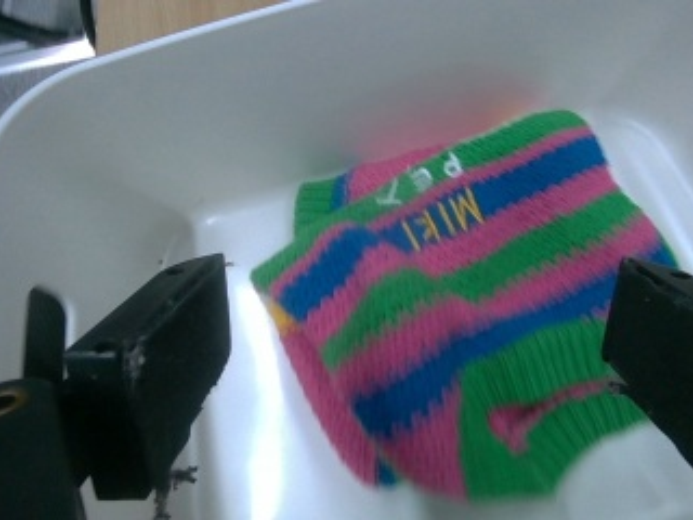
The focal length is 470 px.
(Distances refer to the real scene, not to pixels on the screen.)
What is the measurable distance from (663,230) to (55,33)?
1.351m

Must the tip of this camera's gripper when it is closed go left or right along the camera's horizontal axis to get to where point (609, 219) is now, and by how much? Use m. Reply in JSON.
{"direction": "right", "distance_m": 0.096}

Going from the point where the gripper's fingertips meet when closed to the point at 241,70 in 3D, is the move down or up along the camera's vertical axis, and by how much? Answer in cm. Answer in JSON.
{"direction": "up", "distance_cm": 7.5}

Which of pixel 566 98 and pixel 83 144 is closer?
pixel 83 144

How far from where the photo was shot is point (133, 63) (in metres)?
0.160

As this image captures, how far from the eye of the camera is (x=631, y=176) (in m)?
0.218

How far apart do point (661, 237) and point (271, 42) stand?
17.2 centimetres

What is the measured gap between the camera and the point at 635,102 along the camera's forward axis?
0.221 m

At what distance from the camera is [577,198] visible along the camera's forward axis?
0.193 meters

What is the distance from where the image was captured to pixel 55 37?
3.726ft

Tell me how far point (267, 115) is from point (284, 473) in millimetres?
147

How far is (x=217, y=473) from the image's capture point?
200mm

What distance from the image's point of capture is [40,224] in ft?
0.537

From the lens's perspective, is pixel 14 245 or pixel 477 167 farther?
pixel 477 167

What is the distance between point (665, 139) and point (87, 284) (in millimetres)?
262

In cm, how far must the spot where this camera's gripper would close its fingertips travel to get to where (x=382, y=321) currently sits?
5.5

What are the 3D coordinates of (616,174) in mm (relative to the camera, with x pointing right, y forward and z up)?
(130, 219, 41)

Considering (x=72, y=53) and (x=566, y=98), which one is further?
(x=72, y=53)

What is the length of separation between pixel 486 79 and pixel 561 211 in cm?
6.6

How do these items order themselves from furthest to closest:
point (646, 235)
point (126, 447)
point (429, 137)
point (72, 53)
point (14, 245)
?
point (72, 53) → point (429, 137) → point (646, 235) → point (14, 245) → point (126, 447)

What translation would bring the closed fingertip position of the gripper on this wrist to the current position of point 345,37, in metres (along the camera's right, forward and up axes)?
(-0.015, 0.058, 0.087)

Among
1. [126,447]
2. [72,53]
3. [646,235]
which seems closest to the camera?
[126,447]

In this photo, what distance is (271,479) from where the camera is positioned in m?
0.196

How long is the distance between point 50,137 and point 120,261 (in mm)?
57

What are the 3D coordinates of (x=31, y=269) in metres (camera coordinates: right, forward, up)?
(-0.101, 0.156, -0.003)

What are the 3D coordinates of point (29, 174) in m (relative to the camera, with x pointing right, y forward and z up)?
(-0.105, 0.161, 0.029)

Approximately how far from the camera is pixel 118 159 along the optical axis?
188 millimetres
